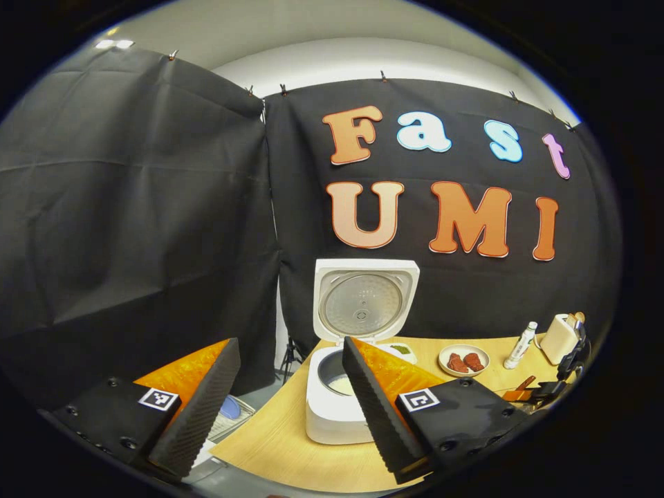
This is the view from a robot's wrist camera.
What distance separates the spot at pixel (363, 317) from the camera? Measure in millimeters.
519 millimeters
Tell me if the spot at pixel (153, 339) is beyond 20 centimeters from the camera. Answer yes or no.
yes
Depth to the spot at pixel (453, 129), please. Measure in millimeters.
741 millimeters
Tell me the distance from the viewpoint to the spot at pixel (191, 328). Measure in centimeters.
59 centimeters
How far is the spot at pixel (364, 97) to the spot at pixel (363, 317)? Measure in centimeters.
108 centimeters
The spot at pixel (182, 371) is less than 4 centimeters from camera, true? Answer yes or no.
no
